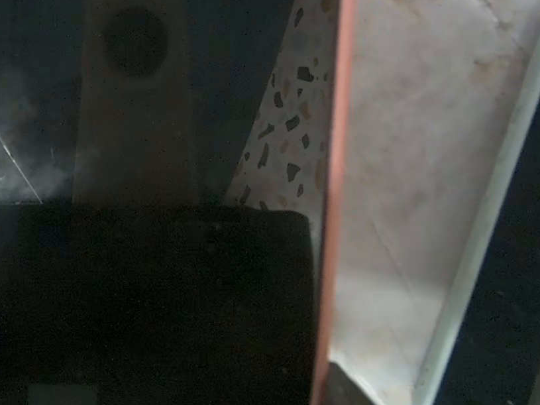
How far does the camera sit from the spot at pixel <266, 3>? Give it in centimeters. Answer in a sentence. I'd say 7.7 cm.
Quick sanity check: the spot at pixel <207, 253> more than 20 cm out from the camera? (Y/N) N.
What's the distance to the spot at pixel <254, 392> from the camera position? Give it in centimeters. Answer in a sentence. I'd estimate 9.5 cm.
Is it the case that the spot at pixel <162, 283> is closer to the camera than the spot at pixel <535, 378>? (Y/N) Y.
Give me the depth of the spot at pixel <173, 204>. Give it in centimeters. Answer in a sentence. I'd say 8.2 cm.
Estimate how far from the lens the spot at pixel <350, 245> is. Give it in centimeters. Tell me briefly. Maybe 18.5 cm.
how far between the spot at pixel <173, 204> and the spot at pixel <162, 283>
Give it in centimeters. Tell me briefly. Somewhere around 1.4 cm.
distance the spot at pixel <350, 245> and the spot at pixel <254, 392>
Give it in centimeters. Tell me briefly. About 9.7 cm apart.
